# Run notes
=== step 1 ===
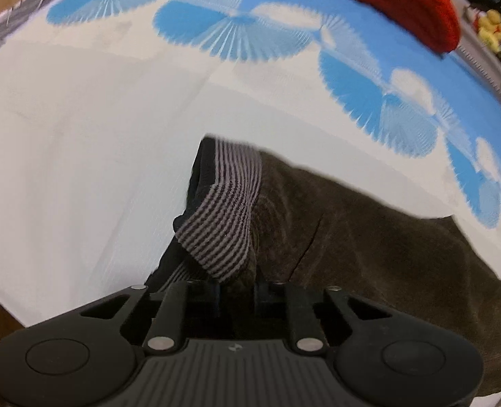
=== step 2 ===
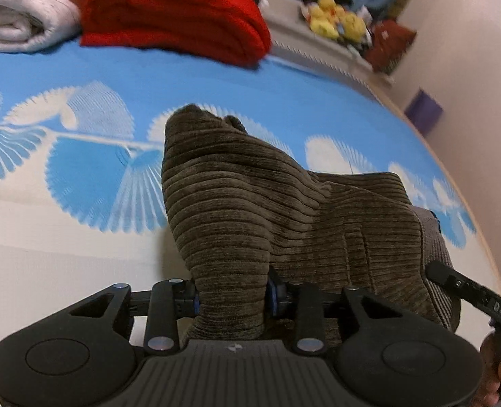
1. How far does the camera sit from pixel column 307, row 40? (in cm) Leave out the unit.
108.3
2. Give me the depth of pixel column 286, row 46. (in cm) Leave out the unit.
109.5
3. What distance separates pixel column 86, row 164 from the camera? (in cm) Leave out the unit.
29.6
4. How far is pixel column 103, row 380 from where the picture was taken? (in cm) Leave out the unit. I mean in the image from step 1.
4.0
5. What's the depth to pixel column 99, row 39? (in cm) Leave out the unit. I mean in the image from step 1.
27.8
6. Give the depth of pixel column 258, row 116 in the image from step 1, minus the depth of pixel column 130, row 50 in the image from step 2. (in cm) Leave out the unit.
-26.4
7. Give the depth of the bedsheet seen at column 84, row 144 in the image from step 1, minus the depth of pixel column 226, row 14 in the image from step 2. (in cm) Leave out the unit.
-30.6
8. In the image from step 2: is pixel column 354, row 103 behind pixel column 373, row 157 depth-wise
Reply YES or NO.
YES
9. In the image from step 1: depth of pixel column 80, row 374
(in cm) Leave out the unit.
3.9
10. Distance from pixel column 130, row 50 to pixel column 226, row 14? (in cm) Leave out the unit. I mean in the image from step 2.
27.8
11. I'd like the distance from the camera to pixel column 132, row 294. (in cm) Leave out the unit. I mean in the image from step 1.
8.6
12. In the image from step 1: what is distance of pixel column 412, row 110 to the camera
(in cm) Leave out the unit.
38.1
